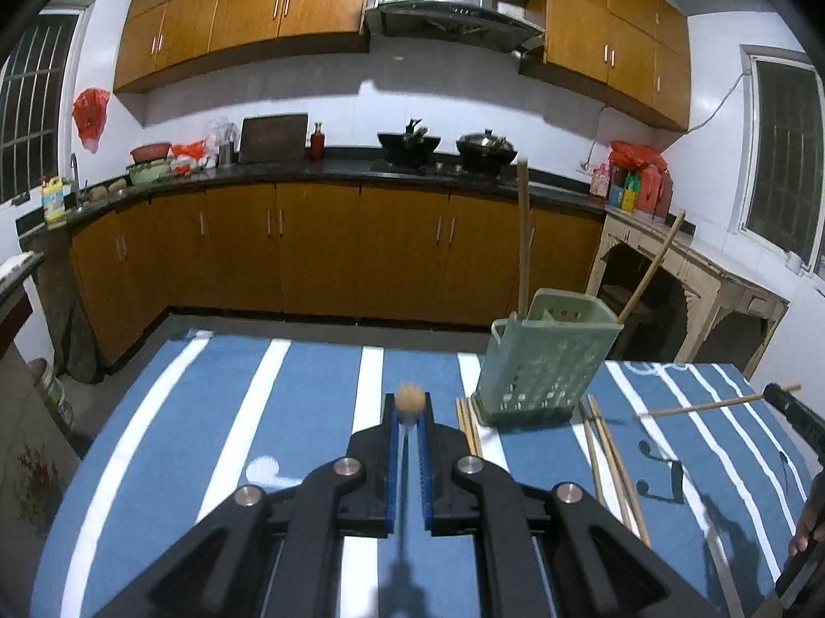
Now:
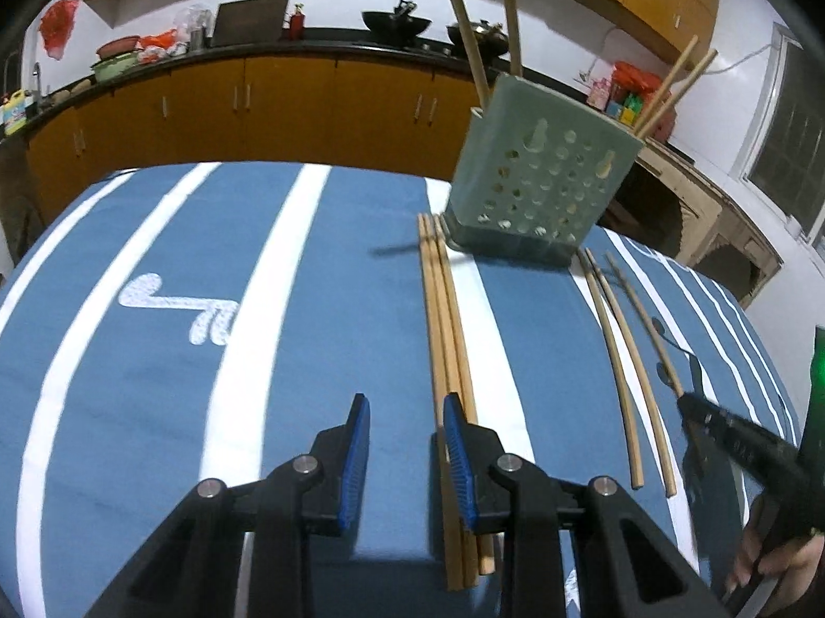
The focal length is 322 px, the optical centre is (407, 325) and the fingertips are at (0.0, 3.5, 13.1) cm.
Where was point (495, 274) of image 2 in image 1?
[513, 442]
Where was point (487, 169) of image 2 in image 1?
[504, 376]
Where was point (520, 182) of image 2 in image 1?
[527, 381]
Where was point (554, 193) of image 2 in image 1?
[553, 380]
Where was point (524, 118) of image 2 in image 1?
[528, 344]
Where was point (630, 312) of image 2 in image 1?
[619, 443]
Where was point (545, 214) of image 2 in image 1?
[547, 394]
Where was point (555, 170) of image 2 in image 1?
[553, 368]
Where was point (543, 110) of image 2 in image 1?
[541, 335]
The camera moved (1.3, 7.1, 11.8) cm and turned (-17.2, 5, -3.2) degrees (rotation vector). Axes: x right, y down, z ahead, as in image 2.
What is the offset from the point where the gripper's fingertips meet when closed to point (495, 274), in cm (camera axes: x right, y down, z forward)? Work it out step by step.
Match in image 1: (513, 442)
Lens distortion: too large to triangulate
Estimated depth ≈ 24.5 cm
Right of the camera ≈ 6.9 cm
Down from the camera ≈ -3.9 cm
Offset = (right, down, depth) - fingertips = (6.9, -3.9, 24.5) - (0.0, 3.5, 13.1) = (6.9, -7.4, 11.4) cm
Between the fingers? no
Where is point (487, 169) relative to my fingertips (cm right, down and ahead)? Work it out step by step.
Match in image 1: (504, 376)
Lens distortion: too large to triangulate
Estimated depth ≈ 20.0 cm
Right of the camera ≈ 5.5 cm
Down from the camera ≈ -10.8 cm
Offset = (right, down, depth) - fingertips = (5.5, -10.8, 20.0) - (0.0, 3.5, 13.1) = (5.5, -14.3, 6.9) cm
Between the fingers? no
